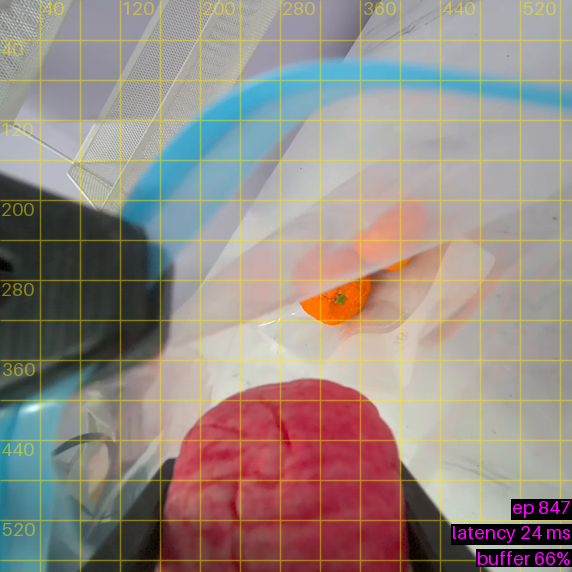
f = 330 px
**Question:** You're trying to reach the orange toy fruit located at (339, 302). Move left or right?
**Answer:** right

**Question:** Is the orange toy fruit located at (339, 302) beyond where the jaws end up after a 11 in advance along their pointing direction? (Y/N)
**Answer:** N

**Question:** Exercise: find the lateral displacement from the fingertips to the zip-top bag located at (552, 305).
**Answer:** right 6.1 in

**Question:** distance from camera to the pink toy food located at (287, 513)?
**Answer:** 2.4 in

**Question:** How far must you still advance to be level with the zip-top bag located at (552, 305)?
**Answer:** 3.8 in

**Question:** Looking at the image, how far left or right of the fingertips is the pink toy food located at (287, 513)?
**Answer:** right 0.1 in

